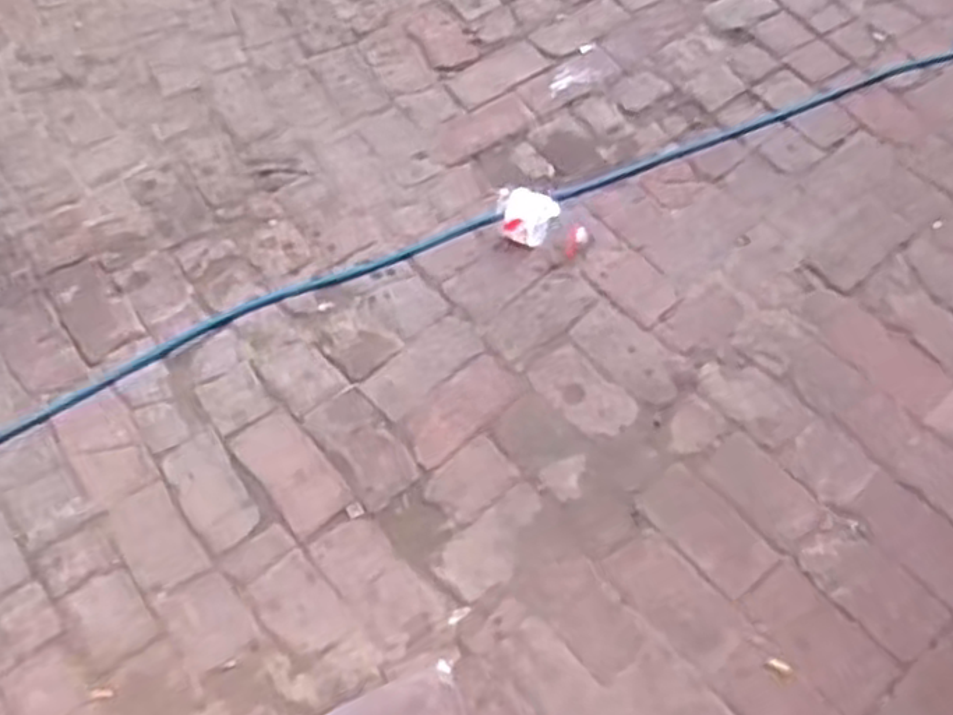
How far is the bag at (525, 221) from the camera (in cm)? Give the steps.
Edge pixels: (498, 211), (561, 211)
Physical span ≈ 12.0 cm
Apparent span = 561 − 498 = 63 px
Focal length ≈ 980 px
Distance from the camera = focal length × physical span / apparent span = 980 × 12.0 / 63 = 186.7 cm
